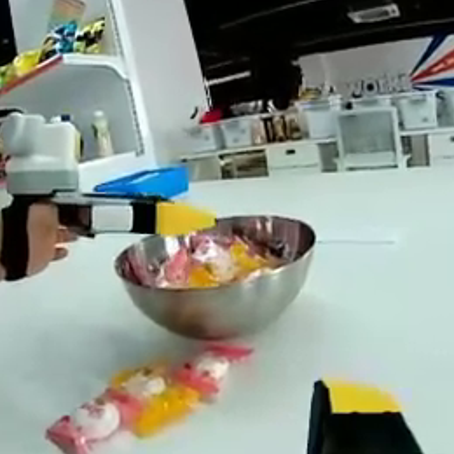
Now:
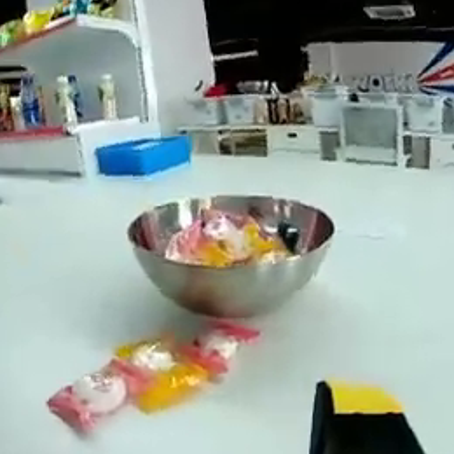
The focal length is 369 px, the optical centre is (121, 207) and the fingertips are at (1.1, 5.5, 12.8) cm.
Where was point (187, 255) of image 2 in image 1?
[174, 281]
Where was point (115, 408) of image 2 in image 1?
[110, 434]
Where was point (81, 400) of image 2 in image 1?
[76, 428]
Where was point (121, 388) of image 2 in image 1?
[114, 415]
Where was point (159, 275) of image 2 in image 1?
[147, 303]
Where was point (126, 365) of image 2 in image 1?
[120, 393]
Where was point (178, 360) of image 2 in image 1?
[170, 384]
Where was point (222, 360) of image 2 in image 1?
[213, 380]
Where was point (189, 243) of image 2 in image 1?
[175, 269]
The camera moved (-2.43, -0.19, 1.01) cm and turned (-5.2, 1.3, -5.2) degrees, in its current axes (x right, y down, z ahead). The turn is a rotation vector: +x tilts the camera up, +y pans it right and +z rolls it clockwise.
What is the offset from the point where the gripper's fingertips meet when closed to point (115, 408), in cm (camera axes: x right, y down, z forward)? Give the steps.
In image 1: (110, 434)
Lens distortion: too large to triangulate
Depth ≈ 25.3 cm
Right of the camera ≈ -0.5 cm
Down from the camera ≈ 15.4 cm
From the fingertips = (right, down, depth) − fingertips = (-0.5, 15.4, 25.3) − (1.1, 5.5, 12.8) = (-1.6, 9.9, 12.5) cm
Would the fingertips close on that exact spot? no
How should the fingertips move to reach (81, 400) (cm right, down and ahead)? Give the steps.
In image 1: (76, 428)
Lens distortion: too large to triangulate
Depth ≈ 25.2 cm
Right of the camera ≈ -3.1 cm
Down from the camera ≈ 14.7 cm
From the fingertips = (right, down, depth) − fingertips = (-3.1, 14.7, 25.2) − (1.1, 5.5, 12.8) = (-4.2, 9.2, 12.4) cm
Would the fingertips close on that exact spot? no
